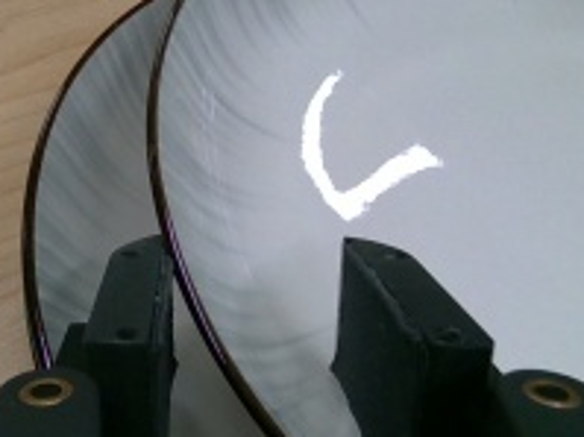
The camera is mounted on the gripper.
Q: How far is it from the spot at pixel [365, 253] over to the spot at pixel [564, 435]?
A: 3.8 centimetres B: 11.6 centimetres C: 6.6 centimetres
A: A
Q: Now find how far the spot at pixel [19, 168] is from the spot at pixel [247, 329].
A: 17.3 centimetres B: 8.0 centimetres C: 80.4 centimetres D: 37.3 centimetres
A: B
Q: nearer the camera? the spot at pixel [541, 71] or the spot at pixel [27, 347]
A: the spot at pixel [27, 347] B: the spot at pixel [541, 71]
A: A
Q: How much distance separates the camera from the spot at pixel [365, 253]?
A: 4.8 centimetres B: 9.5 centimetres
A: B
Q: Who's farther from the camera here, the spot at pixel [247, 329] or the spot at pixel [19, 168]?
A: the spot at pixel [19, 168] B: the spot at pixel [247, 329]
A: A
